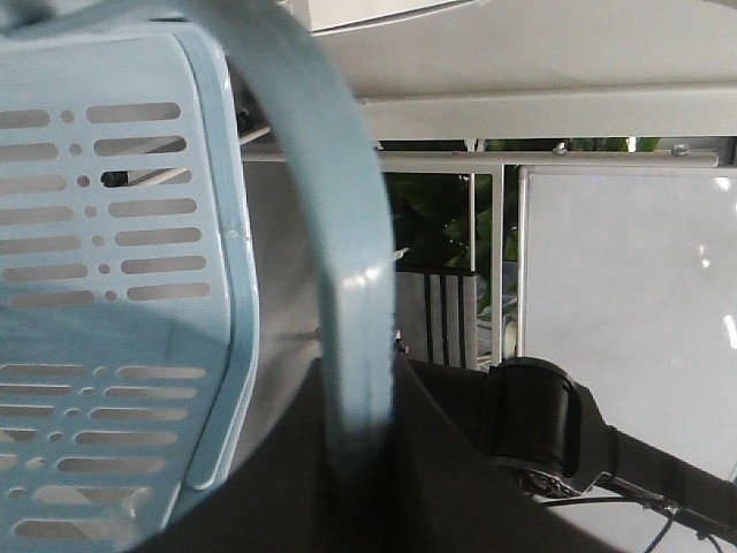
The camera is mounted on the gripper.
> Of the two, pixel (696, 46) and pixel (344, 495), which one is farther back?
Pixel (696, 46).
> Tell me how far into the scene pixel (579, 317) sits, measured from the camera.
About 46in.
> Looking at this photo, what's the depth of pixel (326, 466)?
About 3in.
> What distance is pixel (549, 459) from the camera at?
About 16in.
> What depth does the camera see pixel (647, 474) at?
About 17in.
